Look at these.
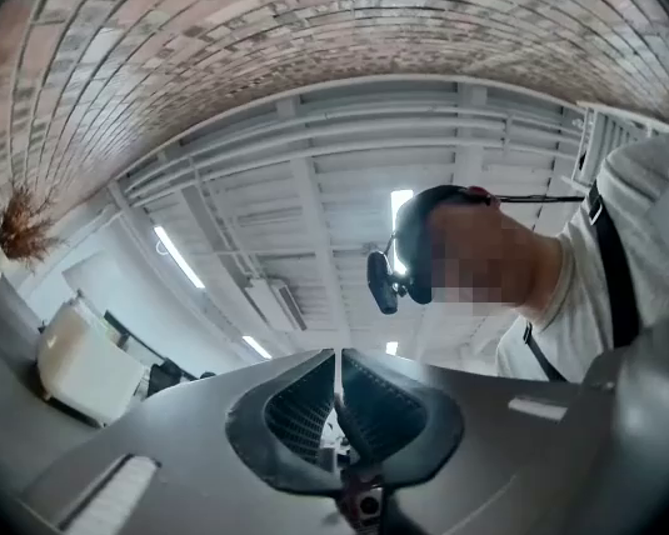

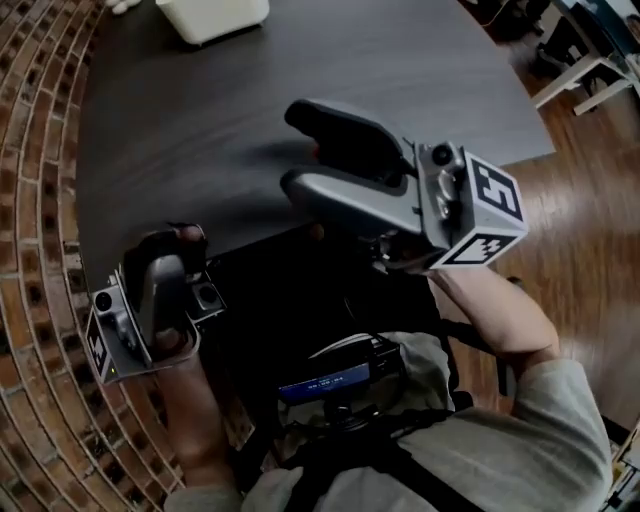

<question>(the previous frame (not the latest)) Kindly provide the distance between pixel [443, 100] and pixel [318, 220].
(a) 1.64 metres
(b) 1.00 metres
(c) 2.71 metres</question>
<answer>(a) 1.64 metres</answer>
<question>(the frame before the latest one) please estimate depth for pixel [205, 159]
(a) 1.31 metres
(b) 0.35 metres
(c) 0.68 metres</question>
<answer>(a) 1.31 metres</answer>
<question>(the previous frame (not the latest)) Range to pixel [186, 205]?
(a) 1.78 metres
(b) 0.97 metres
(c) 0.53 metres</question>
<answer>(a) 1.78 metres</answer>
